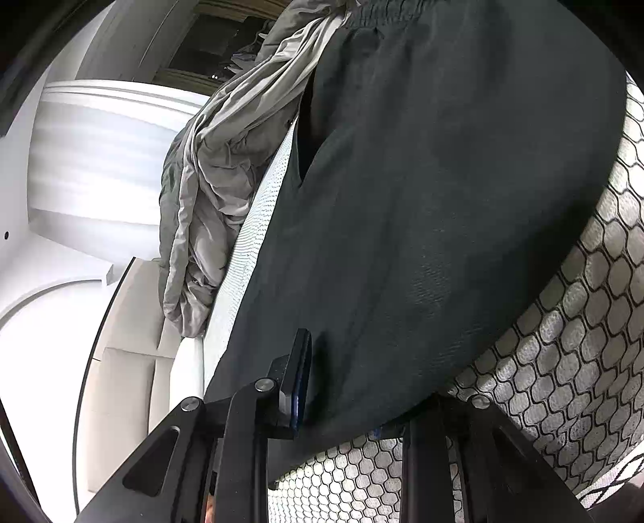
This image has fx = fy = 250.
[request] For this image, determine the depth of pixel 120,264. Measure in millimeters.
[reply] 1791 mm
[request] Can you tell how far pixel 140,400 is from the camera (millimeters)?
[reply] 1035 mm
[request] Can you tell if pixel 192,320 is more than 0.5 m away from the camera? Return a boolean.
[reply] true
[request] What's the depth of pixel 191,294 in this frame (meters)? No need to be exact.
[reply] 0.84 m
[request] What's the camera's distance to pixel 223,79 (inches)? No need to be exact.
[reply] 104 in
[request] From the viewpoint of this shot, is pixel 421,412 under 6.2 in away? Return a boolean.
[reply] true
